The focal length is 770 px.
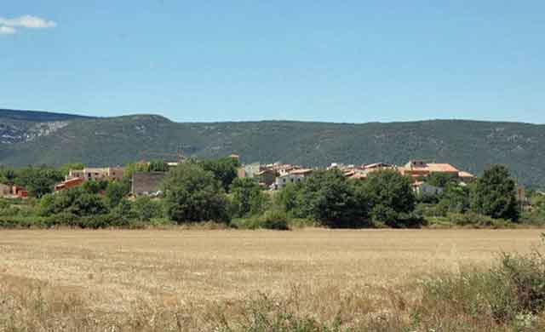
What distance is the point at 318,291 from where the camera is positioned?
1816cm

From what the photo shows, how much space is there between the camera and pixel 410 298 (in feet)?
54.9

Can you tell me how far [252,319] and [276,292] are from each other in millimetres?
5079

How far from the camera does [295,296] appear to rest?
1723 cm

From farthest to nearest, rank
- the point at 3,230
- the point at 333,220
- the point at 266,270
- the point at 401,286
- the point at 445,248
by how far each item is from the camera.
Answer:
the point at 333,220 > the point at 3,230 > the point at 445,248 > the point at 266,270 > the point at 401,286

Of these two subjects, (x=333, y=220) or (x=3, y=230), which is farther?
(x=333, y=220)

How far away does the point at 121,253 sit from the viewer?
3766 centimetres

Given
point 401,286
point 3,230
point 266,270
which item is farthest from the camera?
point 3,230

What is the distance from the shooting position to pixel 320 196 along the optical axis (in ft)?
247

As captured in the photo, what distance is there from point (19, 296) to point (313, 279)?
9924 millimetres

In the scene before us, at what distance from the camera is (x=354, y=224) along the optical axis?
253 feet

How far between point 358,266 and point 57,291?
47.8 feet

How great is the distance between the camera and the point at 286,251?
135ft

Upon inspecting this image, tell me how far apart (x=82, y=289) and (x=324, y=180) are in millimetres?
59391

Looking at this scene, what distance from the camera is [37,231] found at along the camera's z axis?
60125 mm

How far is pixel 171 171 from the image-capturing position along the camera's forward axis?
2864 inches

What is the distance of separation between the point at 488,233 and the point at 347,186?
1543 cm

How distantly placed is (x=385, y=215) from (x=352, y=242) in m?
26.2

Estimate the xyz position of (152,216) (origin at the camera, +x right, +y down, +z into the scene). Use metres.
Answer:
(-12.32, 5.22, 79.44)

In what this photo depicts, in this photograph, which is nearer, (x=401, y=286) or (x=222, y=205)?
(x=401, y=286)

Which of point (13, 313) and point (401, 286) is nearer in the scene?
point (13, 313)

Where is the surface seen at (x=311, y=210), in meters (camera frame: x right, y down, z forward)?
(3.88, 4.48, 77.25)

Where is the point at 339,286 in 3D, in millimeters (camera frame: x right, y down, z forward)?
(1781, 3210, 20547)
